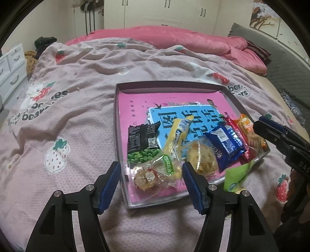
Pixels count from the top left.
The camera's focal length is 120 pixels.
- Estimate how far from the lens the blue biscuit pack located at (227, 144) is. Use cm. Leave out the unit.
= 16.7
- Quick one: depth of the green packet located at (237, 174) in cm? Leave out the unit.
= 12.6
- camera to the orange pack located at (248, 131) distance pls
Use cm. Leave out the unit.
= 19.0
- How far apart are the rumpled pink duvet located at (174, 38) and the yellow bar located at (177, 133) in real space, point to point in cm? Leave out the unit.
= 62.0
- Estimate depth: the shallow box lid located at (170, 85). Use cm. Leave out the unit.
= 26.5
